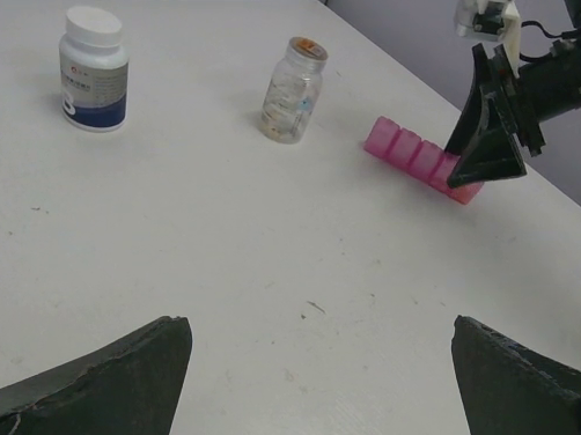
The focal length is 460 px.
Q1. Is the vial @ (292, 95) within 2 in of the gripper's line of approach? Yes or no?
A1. No

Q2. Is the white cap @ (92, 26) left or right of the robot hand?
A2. Left

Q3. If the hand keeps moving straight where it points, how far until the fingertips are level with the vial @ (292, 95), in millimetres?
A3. Around 334 mm

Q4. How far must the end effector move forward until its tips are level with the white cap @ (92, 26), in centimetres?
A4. Around 27.3 cm

